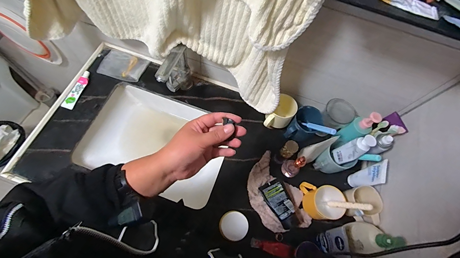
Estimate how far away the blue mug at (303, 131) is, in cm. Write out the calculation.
Edge pixels: (316, 108), (295, 141)
Real span ≈ 12.0 cm
Span in the image = √((316 − 295)² + (141 − 108)²) = 39 px
Focal length ≈ 230 px
Depth = focal length × real span ÷ span in the image = 230 × 12.0 ÷ 39 = 70.8 cm
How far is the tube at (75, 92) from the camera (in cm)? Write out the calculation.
Edge pixels: (89, 72), (65, 108)
Real span ≈ 14.2 cm
Span in the image = √((89 − 65)² + (108 − 72)²) = 43 px
Depth = focal length × real span ÷ span in the image = 230 × 14.2 ÷ 43 = 76.0 cm
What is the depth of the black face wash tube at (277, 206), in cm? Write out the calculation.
Edge pixels: (269, 181), (292, 228)
Real span ≈ 13.8 cm
Span in the image = √((292 − 269)² + (228 − 181)²) = 52 px
Depth = focal length × real span ÷ span in the image = 230 × 13.8 ÷ 52 = 61.0 cm
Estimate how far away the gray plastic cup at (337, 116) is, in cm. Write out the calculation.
Edge pixels: (321, 114), (357, 114)
Real span ≈ 10.6 cm
Span in the image = 357 − 321 = 36 px
Depth = focal length × real span ÷ span in the image = 230 × 10.6 ÷ 36 = 67.7 cm
